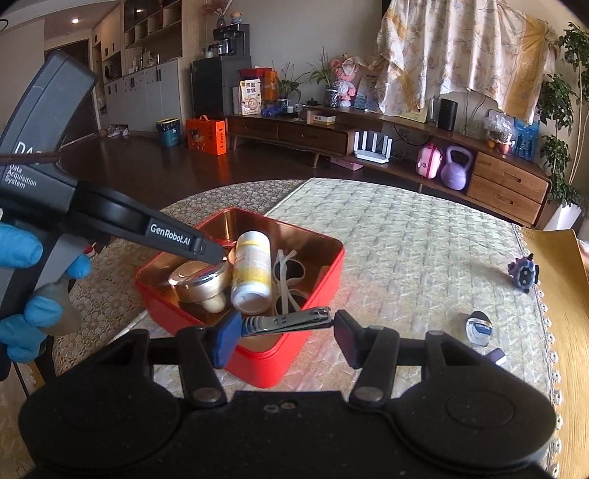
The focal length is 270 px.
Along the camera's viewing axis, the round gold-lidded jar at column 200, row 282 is 28.0 cm out.
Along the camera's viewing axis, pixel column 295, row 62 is 187.8 cm out.
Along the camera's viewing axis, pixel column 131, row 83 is 278.0 cm out.
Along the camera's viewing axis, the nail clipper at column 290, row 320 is 13.7 cm out.
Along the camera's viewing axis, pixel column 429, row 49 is 120.8 cm out.
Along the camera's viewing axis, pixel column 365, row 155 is 174.8 cm out.
